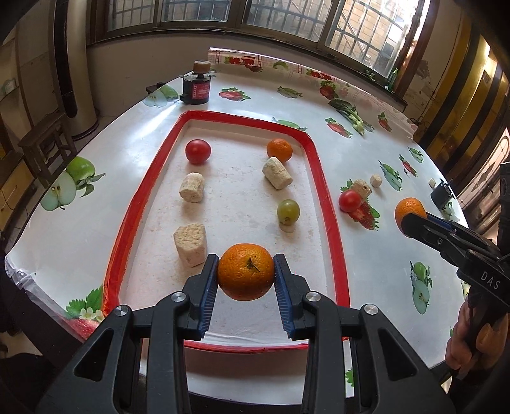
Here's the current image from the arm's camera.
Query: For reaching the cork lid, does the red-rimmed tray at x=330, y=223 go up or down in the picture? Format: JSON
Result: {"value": "up"}
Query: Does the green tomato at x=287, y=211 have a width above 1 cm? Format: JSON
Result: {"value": true}
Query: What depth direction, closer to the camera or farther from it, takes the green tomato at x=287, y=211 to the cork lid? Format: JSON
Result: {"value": "farther"}
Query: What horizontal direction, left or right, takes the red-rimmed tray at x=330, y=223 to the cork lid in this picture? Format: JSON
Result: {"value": "left"}
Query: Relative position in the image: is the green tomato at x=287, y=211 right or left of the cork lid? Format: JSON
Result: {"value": "right"}
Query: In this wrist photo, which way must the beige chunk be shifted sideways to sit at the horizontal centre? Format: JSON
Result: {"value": "left"}
